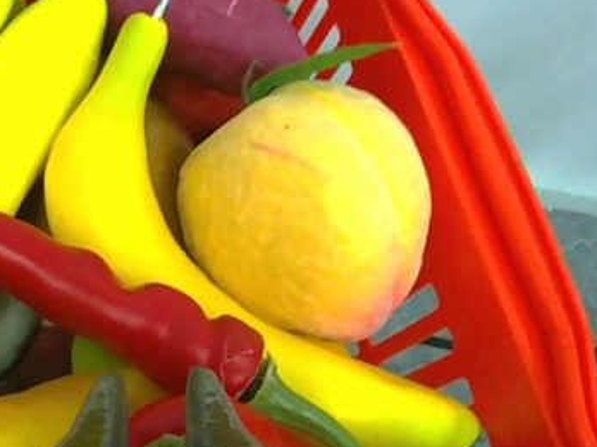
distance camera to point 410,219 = 23.1 centimetres
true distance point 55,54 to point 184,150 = 5.6 centimetres
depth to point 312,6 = 30.9 centimetres
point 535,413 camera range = 22.1 centimetres
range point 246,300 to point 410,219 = 5.4 centimetres
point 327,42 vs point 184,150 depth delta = 4.8 centimetres
